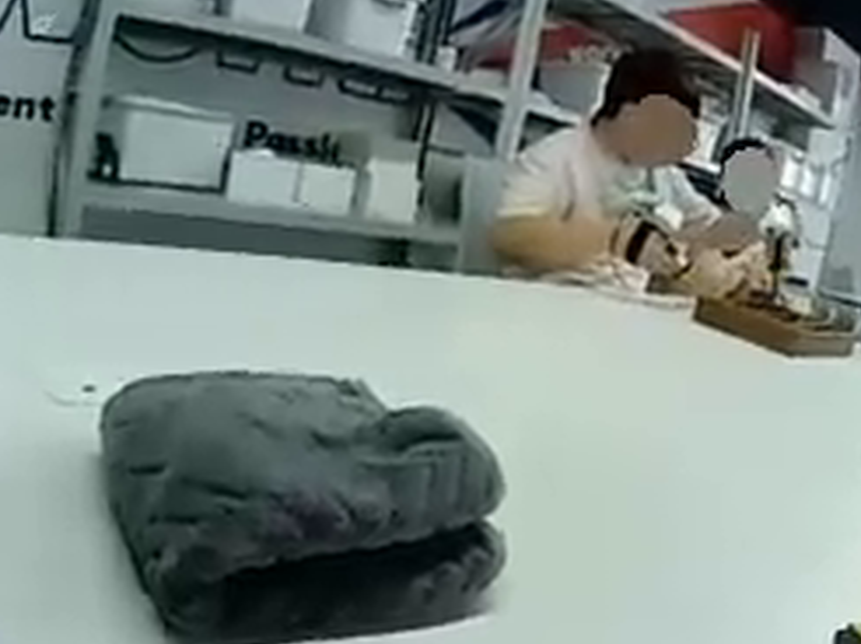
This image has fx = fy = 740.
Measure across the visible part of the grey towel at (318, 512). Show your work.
Physical span ≈ 17.6 cm
Edge pixels: (113, 512), (488, 512)
Span in the image = 488 − 113 = 375 px
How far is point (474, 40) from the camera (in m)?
3.278
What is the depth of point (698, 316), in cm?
142.8
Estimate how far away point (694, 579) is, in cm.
38.9
